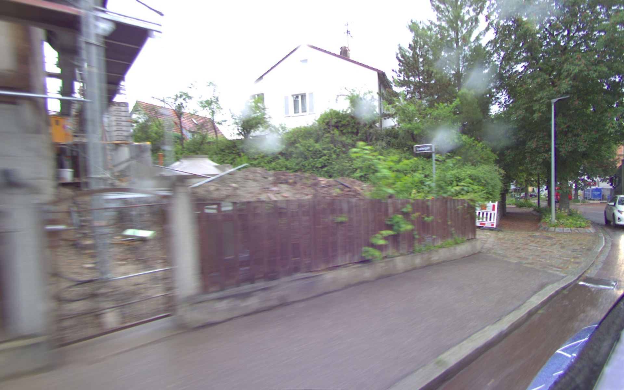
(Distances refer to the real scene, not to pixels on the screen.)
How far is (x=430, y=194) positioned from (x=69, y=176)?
1045 centimetres

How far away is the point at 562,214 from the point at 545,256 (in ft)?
29.7

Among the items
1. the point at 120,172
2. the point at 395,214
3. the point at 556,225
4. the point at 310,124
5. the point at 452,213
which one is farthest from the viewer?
the point at 310,124

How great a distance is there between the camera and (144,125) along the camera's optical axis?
22.2 metres

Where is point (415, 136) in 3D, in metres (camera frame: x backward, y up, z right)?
(-14.97, 2.46, 4.99)

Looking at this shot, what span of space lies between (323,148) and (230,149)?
230 inches

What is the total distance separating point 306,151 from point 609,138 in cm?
1597

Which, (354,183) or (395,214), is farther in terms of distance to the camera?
(354,183)

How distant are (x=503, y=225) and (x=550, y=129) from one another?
16.6 feet

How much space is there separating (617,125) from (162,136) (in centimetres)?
2394

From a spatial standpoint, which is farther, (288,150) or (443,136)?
(288,150)

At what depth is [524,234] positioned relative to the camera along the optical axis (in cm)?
1116

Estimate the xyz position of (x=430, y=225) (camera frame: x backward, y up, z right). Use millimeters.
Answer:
(-6155, -618, 2336)

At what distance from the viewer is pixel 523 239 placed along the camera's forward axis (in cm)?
1022

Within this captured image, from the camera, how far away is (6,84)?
164 inches

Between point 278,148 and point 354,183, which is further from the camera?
point 278,148

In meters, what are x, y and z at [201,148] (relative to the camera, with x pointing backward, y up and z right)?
(-20.73, 2.66, -6.83)

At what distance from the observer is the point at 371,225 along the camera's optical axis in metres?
4.93

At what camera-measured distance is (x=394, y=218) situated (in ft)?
17.3

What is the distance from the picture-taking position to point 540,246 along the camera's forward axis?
8851 millimetres

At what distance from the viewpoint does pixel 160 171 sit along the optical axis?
30.9ft

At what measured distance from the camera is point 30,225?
2.44 m

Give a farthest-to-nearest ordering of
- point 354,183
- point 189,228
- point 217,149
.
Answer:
1. point 217,149
2. point 354,183
3. point 189,228
